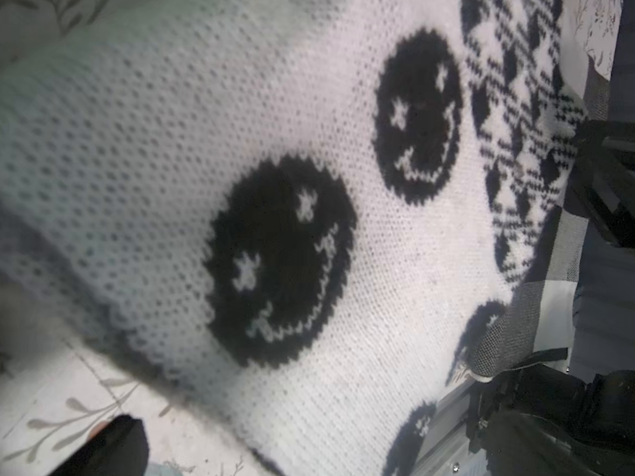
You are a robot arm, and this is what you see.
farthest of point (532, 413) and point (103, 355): Point (532, 413).
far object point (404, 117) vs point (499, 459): Point (404, 117).
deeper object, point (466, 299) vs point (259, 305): Point (466, 299).
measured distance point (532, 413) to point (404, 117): 346 mm.
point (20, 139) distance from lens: 65 mm.
